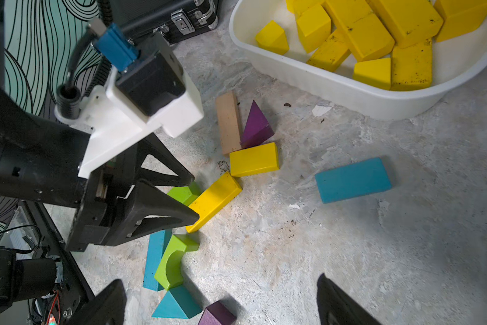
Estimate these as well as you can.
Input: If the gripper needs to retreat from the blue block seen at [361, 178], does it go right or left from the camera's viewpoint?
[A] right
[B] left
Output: B
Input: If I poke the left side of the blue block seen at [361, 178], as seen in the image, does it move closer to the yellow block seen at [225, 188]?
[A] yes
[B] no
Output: B
